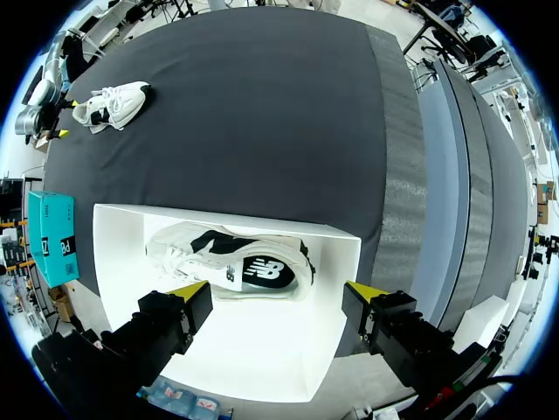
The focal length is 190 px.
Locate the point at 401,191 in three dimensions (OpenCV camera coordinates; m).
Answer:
(0.255, -0.049, 0.319)

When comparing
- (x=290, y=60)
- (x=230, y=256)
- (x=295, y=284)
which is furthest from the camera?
(x=290, y=60)

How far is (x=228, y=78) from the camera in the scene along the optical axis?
1.009 feet

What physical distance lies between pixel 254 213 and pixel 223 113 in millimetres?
206

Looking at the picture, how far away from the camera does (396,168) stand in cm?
31.7

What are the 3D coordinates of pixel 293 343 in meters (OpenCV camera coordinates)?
(0.032, 0.274, 0.323)

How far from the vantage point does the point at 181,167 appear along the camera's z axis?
31.5 centimetres

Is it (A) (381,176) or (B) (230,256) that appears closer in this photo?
(B) (230,256)

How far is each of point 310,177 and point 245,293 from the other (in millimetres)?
218

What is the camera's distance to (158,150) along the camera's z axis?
12.32 inches

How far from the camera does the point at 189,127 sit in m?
0.312

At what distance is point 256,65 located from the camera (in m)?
0.307

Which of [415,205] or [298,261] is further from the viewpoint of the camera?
[415,205]

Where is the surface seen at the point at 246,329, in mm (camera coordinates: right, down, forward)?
(-64, 235, 323)

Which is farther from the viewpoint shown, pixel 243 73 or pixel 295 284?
pixel 243 73

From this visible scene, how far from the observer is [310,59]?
0.306 metres

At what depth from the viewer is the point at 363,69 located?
1.008 ft

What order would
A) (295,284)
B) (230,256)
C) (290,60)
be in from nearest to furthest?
(230,256)
(295,284)
(290,60)

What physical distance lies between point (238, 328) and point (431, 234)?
19.15 inches

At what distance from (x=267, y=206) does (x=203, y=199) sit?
118mm

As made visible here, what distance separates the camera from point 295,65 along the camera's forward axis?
307 mm

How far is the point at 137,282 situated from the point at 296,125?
1.498 ft

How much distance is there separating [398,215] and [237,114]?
0.380 m
